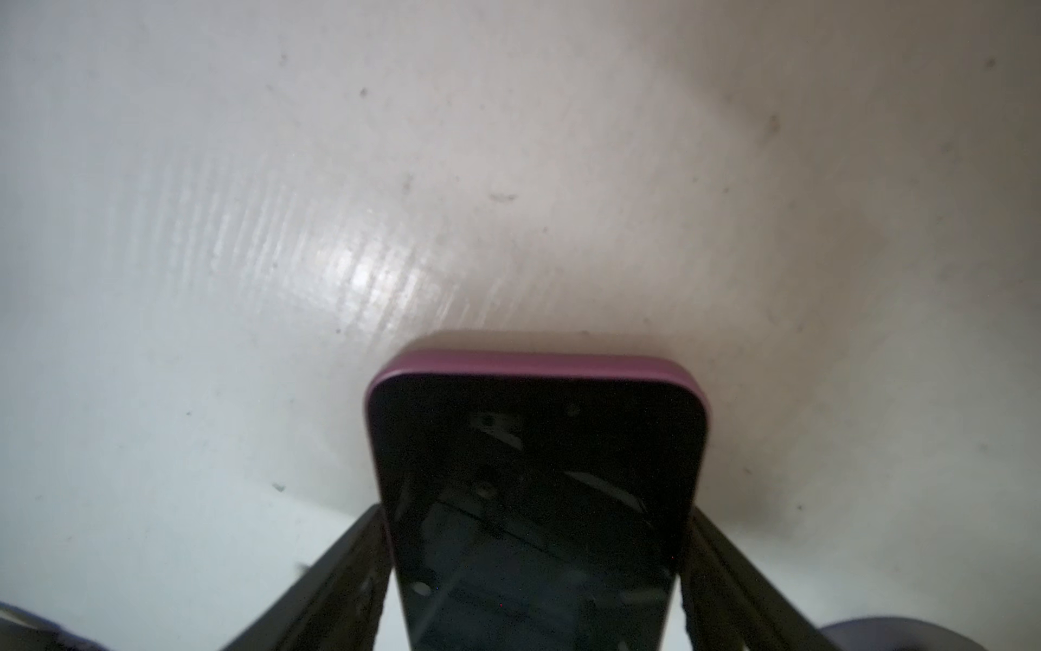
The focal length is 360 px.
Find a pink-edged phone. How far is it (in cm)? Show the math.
Position in the image: (537, 457)
Edges: (381, 500), (692, 500)
Apparent size = 692 - 381 = 311 px
True size ~ 6.8 cm
Depth = focal length * true size / apparent size = 360 * 6.8 / 311 = 7.9 cm
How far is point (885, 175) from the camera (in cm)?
6.8
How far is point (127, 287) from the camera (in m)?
0.075
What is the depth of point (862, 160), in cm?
6.7
